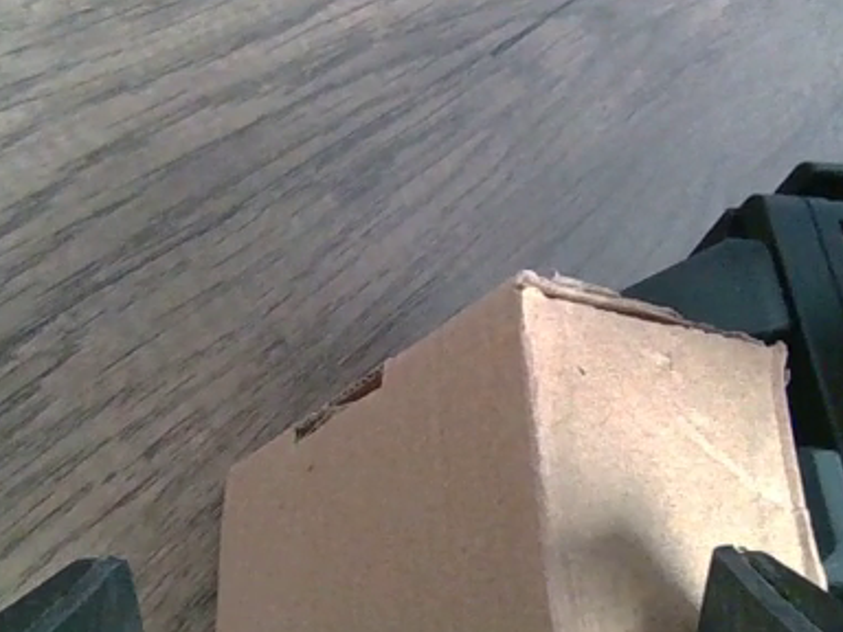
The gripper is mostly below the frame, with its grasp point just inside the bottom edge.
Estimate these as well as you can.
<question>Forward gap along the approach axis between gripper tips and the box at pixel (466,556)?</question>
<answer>0.7 centimeters</answer>
